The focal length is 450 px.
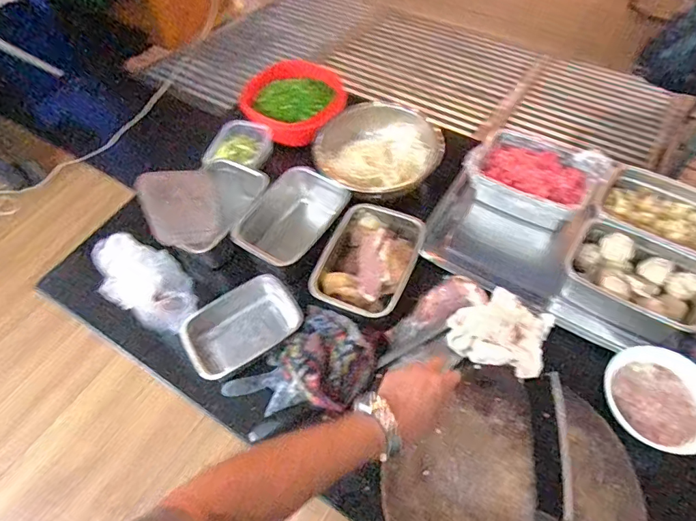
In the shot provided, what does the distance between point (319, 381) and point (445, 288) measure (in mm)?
267

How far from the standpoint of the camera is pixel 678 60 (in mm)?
1427

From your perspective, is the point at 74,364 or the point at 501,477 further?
the point at 74,364

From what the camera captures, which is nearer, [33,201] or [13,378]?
[13,378]

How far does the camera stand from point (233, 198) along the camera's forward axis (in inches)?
36.18

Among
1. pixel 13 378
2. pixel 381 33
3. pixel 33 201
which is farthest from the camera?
pixel 381 33

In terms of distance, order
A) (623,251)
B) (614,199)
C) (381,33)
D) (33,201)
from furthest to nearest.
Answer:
(381,33) > (33,201) > (614,199) > (623,251)

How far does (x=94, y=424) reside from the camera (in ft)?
4.502

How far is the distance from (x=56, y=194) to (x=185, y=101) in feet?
3.294

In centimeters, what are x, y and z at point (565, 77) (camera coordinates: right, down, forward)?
(106.9, -90.1, 223.3)

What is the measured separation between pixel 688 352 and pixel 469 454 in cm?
38.7

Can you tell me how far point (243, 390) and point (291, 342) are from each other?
0.108 m

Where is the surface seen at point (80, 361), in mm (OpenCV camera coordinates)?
(-893, 337, 1518)

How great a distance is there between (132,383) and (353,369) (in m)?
1.014

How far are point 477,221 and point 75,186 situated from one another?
171.8 centimetres

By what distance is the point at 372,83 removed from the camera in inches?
98.95

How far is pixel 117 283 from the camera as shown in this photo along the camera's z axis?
0.676m

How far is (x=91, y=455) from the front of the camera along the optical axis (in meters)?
1.322

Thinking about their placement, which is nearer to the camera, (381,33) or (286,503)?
(286,503)

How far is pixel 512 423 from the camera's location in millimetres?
649

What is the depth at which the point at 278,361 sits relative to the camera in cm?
74.4

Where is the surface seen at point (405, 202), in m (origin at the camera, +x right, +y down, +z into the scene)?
(0.112, -0.113, 0.878)

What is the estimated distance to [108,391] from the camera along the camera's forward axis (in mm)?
1435
